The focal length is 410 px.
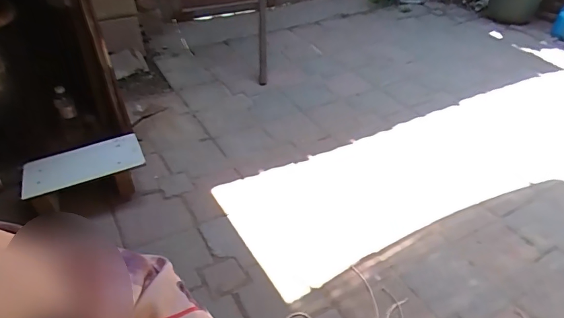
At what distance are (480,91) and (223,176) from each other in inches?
50.51

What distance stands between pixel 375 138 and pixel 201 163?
0.707 metres

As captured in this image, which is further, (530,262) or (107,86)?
(107,86)

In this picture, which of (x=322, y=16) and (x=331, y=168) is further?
(x=322, y=16)

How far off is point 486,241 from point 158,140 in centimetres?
116.7

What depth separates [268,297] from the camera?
39.91 inches

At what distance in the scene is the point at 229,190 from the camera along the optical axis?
1.367m

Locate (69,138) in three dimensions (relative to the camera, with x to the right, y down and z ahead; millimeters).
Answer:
(-804, -78, 1546)

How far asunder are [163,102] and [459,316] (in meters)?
1.378

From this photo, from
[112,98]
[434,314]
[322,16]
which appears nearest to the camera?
[434,314]

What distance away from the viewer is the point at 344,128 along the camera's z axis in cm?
166.5

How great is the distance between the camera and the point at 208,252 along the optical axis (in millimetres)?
1129

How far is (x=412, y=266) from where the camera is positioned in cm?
111.8

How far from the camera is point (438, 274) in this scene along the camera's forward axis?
1.103 meters

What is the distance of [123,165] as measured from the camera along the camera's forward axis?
1.234m

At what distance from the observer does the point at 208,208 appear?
127.7 cm

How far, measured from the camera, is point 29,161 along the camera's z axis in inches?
51.97

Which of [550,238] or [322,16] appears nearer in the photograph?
[550,238]

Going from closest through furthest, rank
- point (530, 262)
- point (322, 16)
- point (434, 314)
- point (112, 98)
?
1. point (434, 314)
2. point (530, 262)
3. point (112, 98)
4. point (322, 16)

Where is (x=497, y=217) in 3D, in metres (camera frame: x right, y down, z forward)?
(0.672, 0.184, 1.272)

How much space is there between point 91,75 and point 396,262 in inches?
46.84

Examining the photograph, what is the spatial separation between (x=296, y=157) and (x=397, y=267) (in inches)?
22.23

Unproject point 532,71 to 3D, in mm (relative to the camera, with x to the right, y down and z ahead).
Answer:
(1286, -452, 2100)
